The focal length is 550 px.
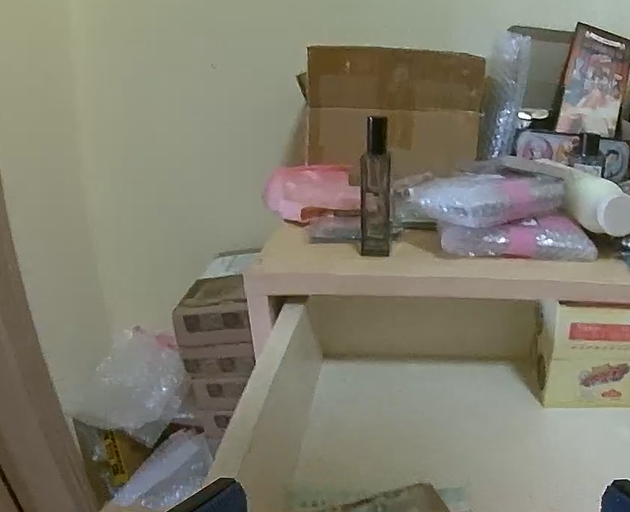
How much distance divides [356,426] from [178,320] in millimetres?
314

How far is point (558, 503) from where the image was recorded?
1.087 feet

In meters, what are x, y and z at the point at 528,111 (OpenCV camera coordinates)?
(0.272, -0.201, 0.679)

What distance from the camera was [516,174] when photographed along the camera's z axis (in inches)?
17.50

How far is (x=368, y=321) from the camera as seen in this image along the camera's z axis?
510mm

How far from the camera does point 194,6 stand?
0.74 meters

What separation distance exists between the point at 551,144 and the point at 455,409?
0.35 m

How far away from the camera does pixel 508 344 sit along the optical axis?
1.631ft

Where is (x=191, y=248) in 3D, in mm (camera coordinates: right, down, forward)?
(-197, -16, 871)

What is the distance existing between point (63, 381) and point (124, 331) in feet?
0.57

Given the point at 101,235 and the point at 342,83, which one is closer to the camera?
the point at 342,83

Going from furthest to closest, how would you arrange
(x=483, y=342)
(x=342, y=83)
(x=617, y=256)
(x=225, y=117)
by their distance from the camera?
1. (x=225, y=117)
2. (x=342, y=83)
3. (x=483, y=342)
4. (x=617, y=256)

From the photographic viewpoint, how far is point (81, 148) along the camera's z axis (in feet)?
2.77

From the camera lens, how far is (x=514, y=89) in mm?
584

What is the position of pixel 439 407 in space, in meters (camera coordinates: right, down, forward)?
(0.105, 0.128, 0.448)

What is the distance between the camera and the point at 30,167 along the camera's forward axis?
2.359ft

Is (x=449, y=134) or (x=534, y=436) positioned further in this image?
(x=449, y=134)

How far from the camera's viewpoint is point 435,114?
598 millimetres

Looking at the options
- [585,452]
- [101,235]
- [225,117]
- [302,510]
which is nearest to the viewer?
[302,510]

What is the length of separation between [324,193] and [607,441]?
0.37 meters

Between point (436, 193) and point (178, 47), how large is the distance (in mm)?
525

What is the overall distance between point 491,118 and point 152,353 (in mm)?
632

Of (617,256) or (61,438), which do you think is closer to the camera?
(617,256)
